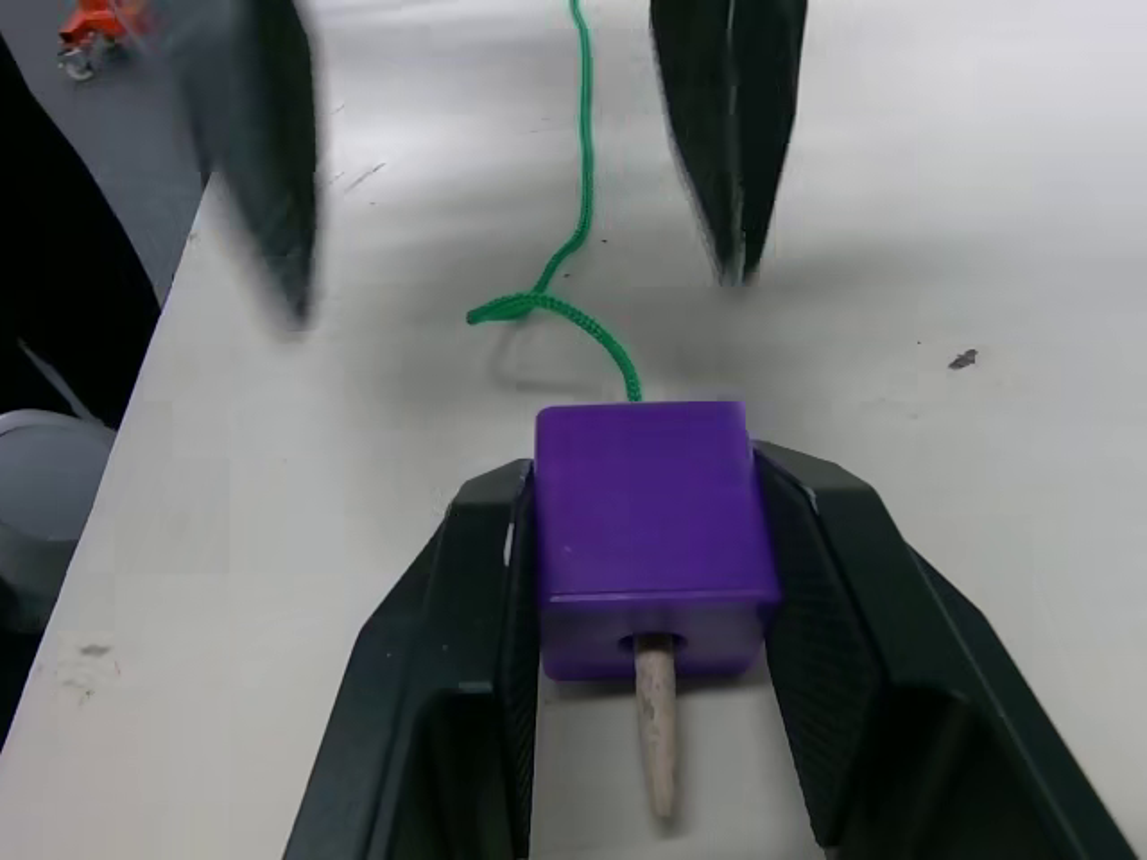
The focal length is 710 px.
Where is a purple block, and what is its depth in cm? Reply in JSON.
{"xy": [651, 515], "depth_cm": 8.4}
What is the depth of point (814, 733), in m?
0.071
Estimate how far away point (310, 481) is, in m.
0.121
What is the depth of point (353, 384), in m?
0.133
